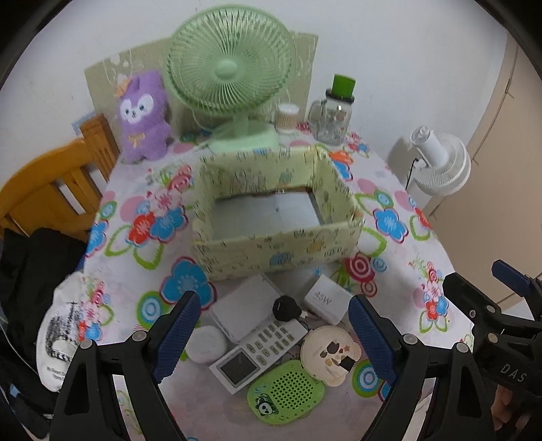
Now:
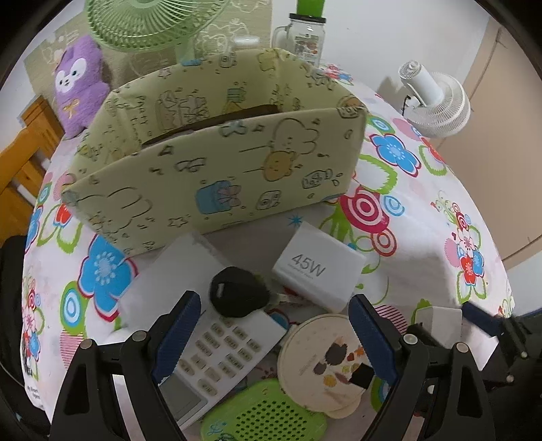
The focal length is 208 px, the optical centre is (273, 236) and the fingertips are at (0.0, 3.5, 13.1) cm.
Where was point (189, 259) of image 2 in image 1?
[260, 289]
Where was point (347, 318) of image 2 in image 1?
[342, 327]
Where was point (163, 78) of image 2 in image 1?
[240, 160]
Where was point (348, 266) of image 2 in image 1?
[344, 301]
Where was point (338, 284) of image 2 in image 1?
[337, 310]
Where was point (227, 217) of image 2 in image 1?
[280, 267]
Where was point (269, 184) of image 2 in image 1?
[308, 254]
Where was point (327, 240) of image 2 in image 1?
[334, 285]
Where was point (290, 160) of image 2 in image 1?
[321, 245]
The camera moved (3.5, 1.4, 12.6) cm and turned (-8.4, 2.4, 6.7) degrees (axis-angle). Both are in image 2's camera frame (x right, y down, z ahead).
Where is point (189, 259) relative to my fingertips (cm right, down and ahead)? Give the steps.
In image 1: (260, 289)
Lens distortion: small
Corrected for the turn = (260, 289) rotated by (8.4, -2.4, -6.7) degrees = (256, 259)
Shift in x = 256 − 189 = 67 px
Pixels from centre = 256 − 273 = -17 px
Depth = (focal length × move right − pixels from centre × move ahead) / shift = (208 × 3.5 − (-17) × 12.6) / 67 = (728 − (-214.2)) / 67 = 942.2 / 67 = 14.1 cm
Right of the camera ≈ -6.0 cm
Down from the camera ≈ 1.6 cm
Offset = (right, down, depth) − fingertips = (-6.0, 1.6, 14.1) − (0.0, 3.5, 13.1) = (-6.0, -1.9, 1.0) cm
Between the fingers? no
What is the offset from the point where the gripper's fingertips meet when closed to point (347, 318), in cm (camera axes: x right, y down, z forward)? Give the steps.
In image 1: (342, 327)
Lens distortion: too large to triangulate
Depth ≈ 13.9 cm
Right of the camera ≈ 5.5 cm
Down from the camera ≈ 6.0 cm
Offset = (right, down, depth) − fingertips = (5.5, 6.0, 13.9) − (0.0, 3.5, 13.1) = (5.5, 2.5, 0.8) cm
Between the fingers? no
